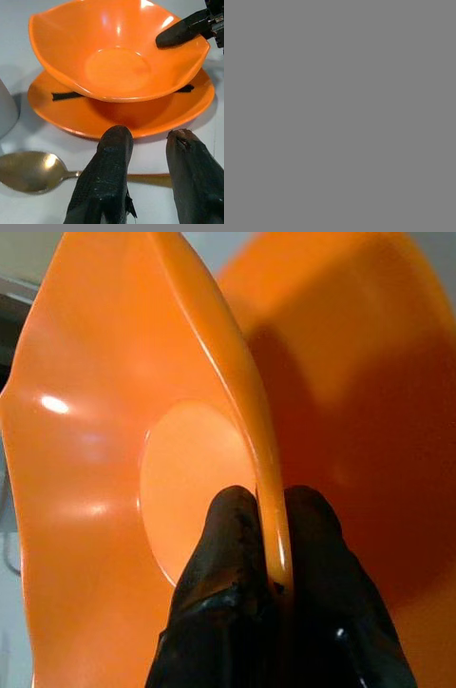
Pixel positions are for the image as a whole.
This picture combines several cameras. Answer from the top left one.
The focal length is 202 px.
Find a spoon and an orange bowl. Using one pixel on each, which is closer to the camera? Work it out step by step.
Spoon: at (29, 170), depth ~ 18.4 cm
Orange bowl: at (120, 59), depth ~ 28.5 cm
Depths: 18.4 < 28.5
Answer: spoon
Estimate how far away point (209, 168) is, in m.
0.07
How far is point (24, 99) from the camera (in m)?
0.26
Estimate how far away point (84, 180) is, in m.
0.06
